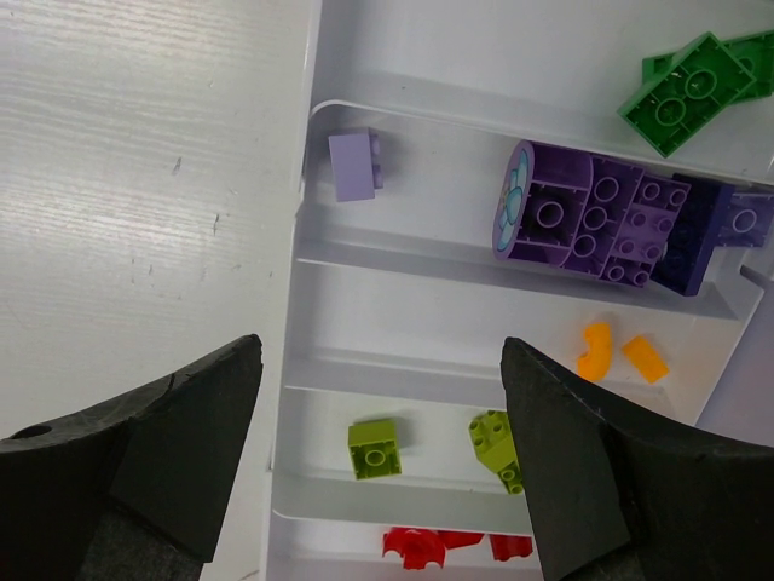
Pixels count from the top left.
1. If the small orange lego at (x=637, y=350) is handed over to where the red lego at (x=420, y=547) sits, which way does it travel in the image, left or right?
left
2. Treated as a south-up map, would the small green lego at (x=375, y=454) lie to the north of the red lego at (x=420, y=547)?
no
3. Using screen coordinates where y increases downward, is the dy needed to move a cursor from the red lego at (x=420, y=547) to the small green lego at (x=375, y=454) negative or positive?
negative
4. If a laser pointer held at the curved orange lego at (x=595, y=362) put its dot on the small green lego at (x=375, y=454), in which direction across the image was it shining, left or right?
left
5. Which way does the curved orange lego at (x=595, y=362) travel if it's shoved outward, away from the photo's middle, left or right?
right
